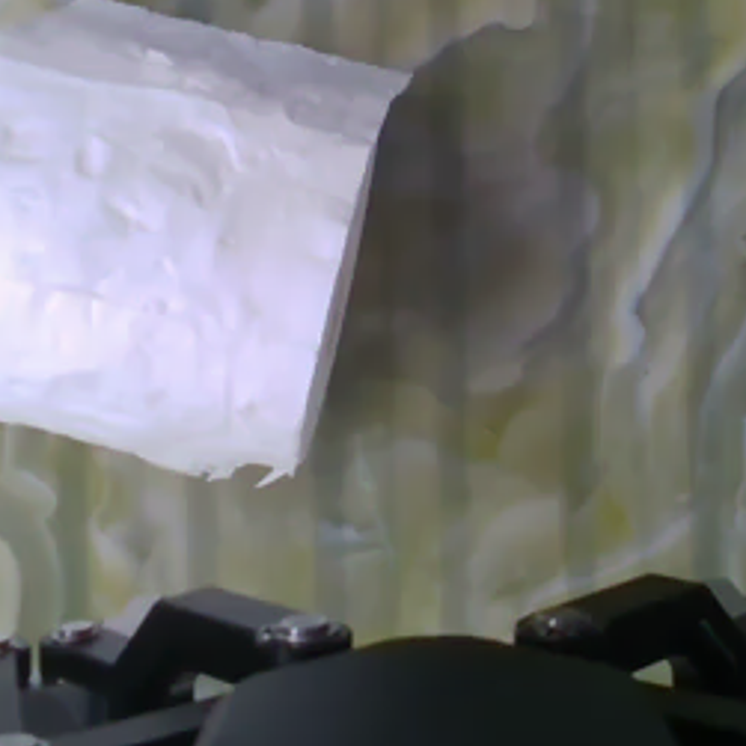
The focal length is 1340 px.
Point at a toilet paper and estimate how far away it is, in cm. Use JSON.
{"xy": [135, 191], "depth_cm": 32.9}
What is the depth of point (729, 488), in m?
0.428
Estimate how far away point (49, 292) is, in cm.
32.6
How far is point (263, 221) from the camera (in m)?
0.330
